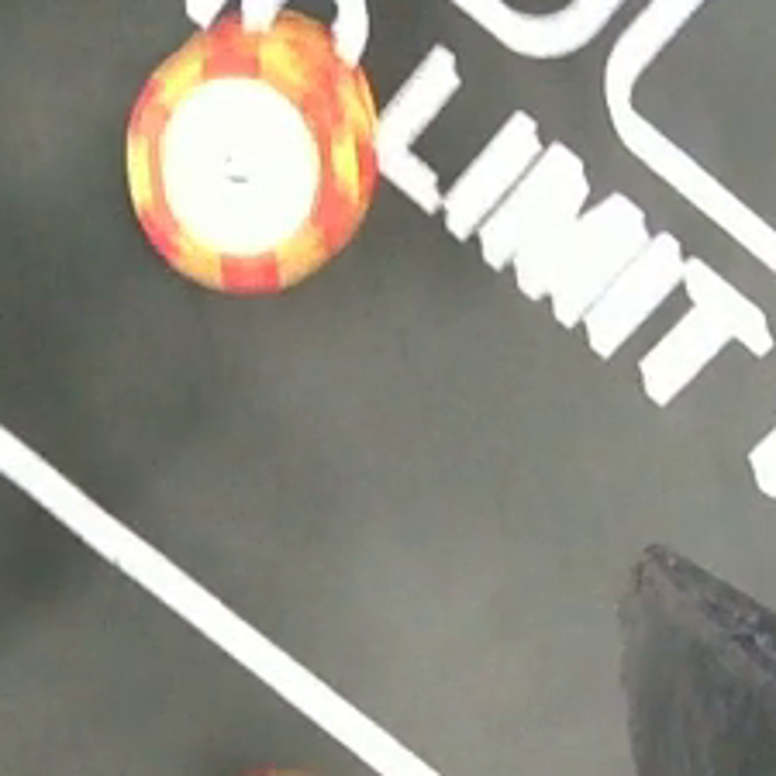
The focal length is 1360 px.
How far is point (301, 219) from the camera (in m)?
0.231
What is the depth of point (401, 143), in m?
0.242
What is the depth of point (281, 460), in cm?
26.4
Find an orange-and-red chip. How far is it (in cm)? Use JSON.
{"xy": [256, 122], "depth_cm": 22.8}
